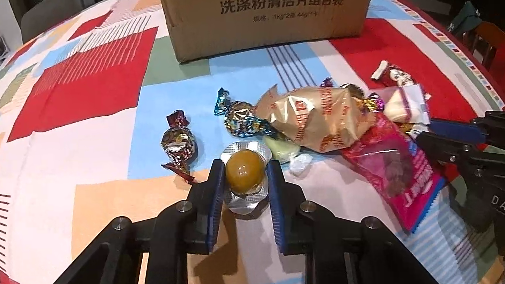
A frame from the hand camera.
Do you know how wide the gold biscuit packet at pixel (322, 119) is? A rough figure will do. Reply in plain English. Roughly 40 millimeters.
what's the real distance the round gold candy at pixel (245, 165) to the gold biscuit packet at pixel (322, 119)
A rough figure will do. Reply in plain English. Roughly 52 millimeters in a straight line.
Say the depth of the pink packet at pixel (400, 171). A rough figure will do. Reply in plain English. Approximately 106 millimeters.
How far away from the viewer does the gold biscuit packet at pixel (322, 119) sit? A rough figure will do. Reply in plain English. That's 120 millimeters.
